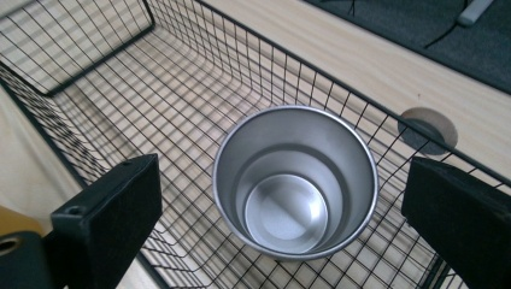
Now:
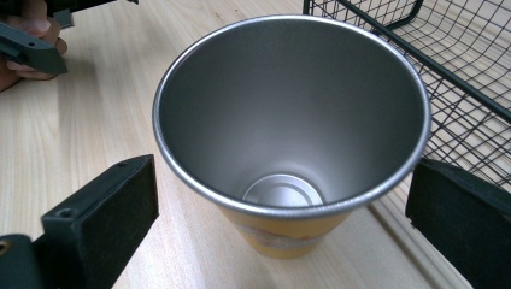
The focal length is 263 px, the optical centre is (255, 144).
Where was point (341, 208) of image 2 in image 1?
moved
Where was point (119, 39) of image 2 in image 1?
out of view
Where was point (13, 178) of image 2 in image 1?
out of view
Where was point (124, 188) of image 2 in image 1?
on the gripper
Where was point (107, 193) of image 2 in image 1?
on the gripper
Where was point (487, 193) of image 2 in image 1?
on the gripper
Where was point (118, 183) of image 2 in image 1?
on the gripper
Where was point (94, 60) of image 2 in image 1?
out of view
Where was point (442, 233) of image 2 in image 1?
on the gripper
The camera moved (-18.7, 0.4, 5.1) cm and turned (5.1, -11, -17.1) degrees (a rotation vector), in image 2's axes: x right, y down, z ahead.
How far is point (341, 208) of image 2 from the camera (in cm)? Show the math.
Match in image 1: it moved, so can't triangulate
Depth by eye ≈ 6.0 cm
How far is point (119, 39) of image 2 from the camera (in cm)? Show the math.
Match in image 1: out of view, so can't triangulate
Depth by eye ≈ 30.8 cm
